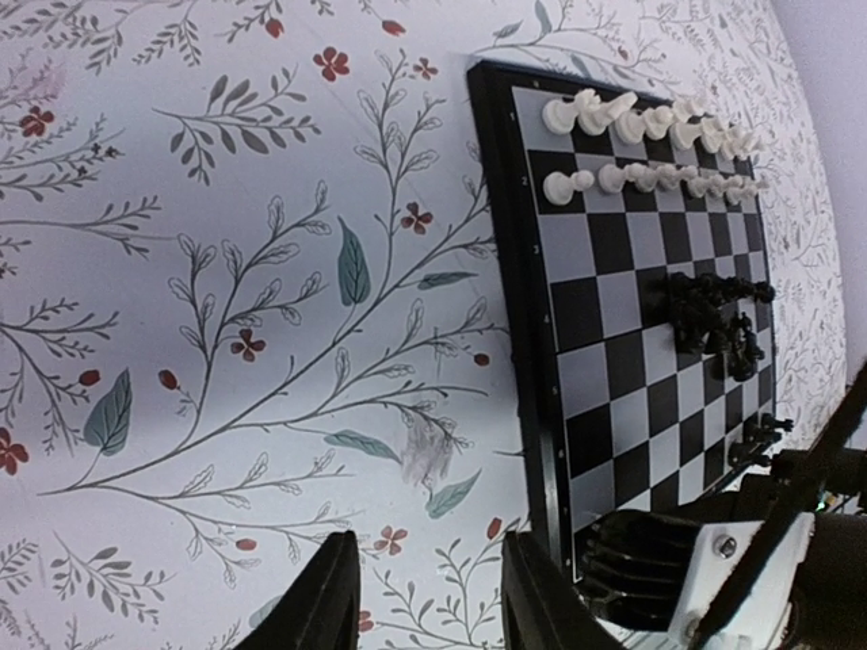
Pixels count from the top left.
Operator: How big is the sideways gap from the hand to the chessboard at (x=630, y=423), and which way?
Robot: 10.7 cm right
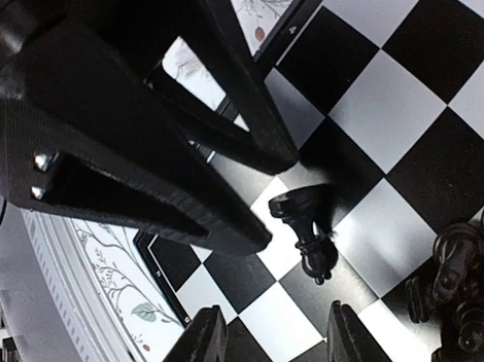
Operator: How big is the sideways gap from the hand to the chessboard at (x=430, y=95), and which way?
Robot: 5.2 cm right
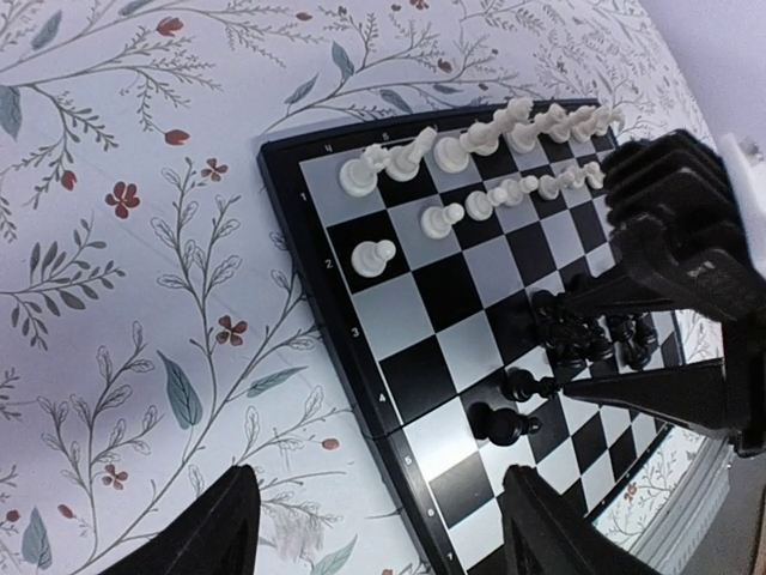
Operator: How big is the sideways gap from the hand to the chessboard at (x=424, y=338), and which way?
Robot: 2.0 cm right
